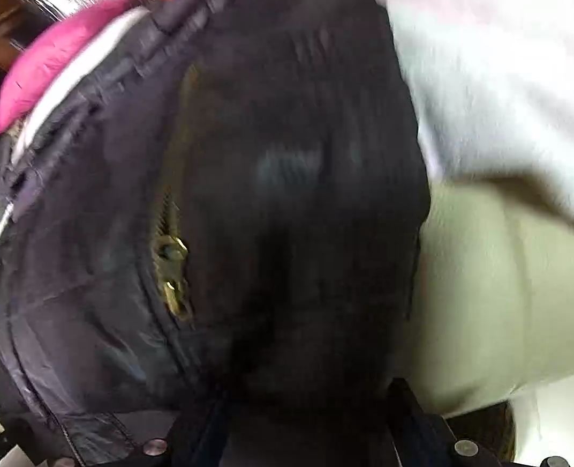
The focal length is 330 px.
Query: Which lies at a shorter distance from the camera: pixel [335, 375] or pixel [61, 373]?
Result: Pixel [335, 375] is nearer the lens.
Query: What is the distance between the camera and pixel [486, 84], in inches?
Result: Somewhere near 4.3 inches.
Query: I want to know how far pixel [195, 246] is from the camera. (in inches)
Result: Roughly 4.2 inches from the viewpoint.
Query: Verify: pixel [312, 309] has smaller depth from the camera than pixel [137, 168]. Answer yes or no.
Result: yes
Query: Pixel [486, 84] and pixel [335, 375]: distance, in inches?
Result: About 5.1 inches, straight-line.
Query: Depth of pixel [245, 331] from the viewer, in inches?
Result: 3.9 inches.
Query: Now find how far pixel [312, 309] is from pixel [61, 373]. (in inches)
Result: About 5.8 inches.
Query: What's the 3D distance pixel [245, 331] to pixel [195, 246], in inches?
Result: About 1.3 inches, straight-line.
